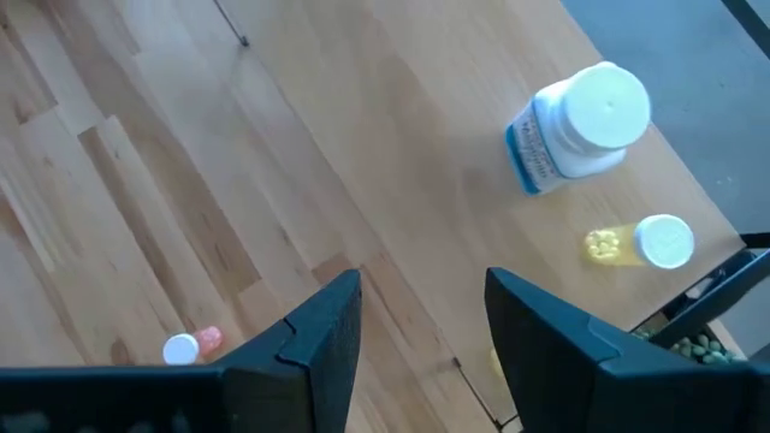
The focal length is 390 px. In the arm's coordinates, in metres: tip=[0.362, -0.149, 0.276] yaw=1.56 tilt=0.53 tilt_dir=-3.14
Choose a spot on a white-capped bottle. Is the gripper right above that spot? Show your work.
White-capped bottle: at (584, 118)
Spot straight below the gripper: (410, 284)
Gap right in the picture ≈ 0.073 m
Gap up in the picture ≈ 0.072 m
Picture right, in the arm's axes = (cos(yaw), sin(yaw)) = (cos(1.56), sin(1.56)) = (0.011, 1.000)
Picture up, in the arm's axes = (-sin(yaw), cos(yaw)) = (-1.000, 0.011)
Move = gap right × picture right + gap up × picture up = 0.073 × (0.011, 1.000) + 0.072 × (-1.000, 0.011) = (-0.071, 0.074) m
New position = tip + move = (0.362, -0.149) + (-0.071, 0.074) = (0.291, -0.075) m
Length of the move = √((-0.071)² + 0.074²) = 0.103 m
Lined up (within 0.02 m)? 0.103 ≥ 0.02, so no
